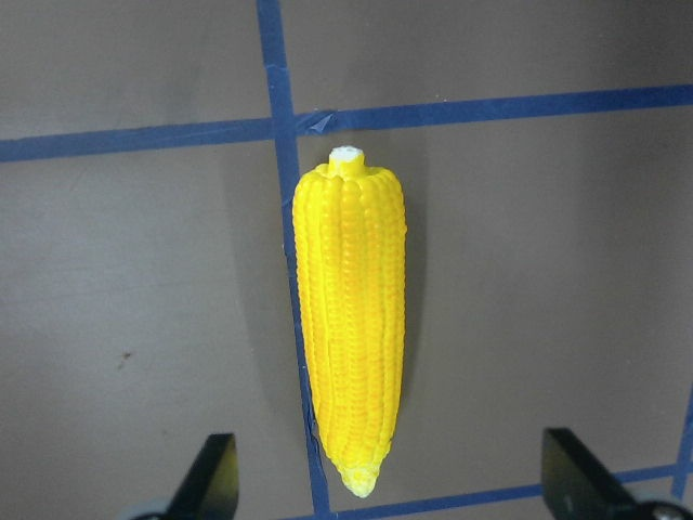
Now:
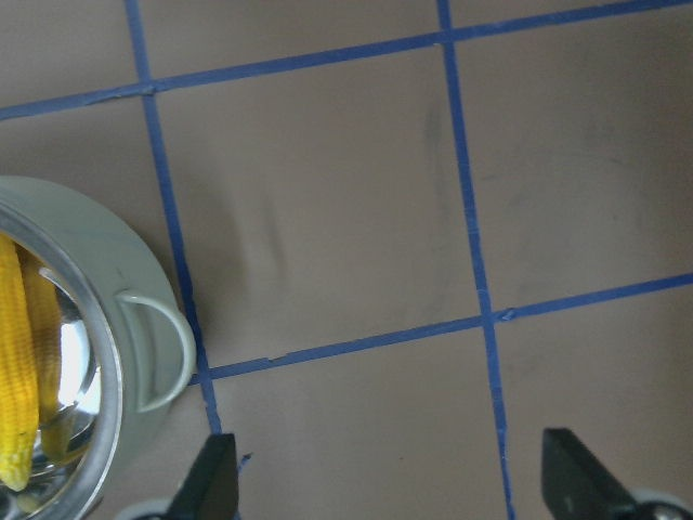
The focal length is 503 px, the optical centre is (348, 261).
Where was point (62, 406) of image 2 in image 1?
out of view
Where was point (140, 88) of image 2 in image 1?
out of view
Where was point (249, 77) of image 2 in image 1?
out of view
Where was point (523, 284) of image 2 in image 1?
[356, 64]
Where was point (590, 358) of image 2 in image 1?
[464, 219]
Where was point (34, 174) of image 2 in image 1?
out of view
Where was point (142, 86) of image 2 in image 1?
out of view
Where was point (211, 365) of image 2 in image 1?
out of view
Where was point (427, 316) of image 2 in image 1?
[163, 107]
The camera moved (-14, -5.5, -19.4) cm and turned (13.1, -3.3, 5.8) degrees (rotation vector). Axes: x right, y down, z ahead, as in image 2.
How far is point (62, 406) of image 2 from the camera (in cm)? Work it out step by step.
In image 1: out of view, so can't triangulate
Depth by eye ≈ 37.5 cm
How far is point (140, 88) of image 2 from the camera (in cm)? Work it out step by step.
In image 1: out of view, so can't triangulate
Depth by eye ≈ 39.6 cm
